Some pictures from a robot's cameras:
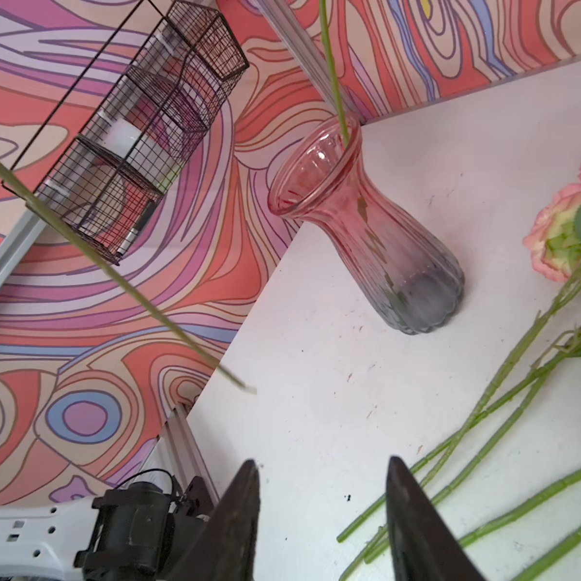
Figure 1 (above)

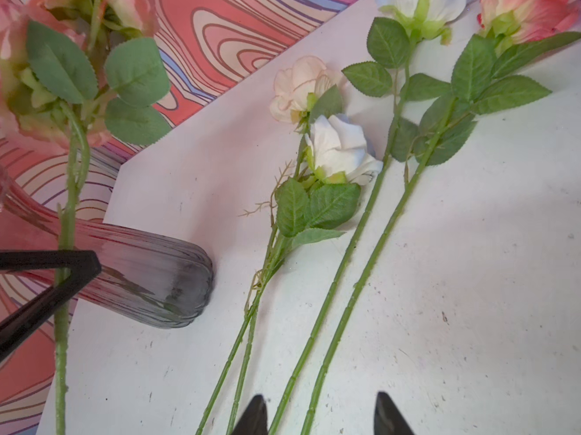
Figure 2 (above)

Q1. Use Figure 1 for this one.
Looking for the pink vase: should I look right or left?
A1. Right.

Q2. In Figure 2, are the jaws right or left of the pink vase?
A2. Right.

